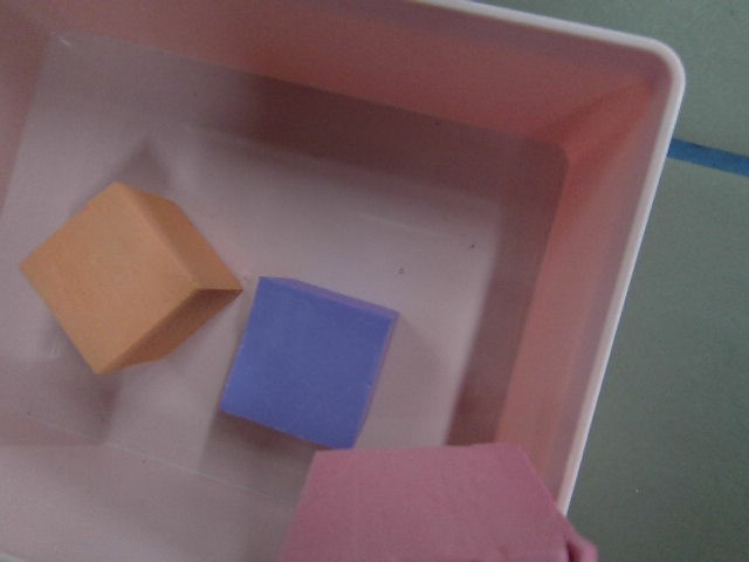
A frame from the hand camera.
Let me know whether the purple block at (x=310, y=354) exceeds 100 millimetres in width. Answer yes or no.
no
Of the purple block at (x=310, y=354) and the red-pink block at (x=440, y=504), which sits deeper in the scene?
I think the purple block.
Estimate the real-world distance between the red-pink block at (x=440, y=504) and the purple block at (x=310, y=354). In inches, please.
It comes to 4.6 inches.
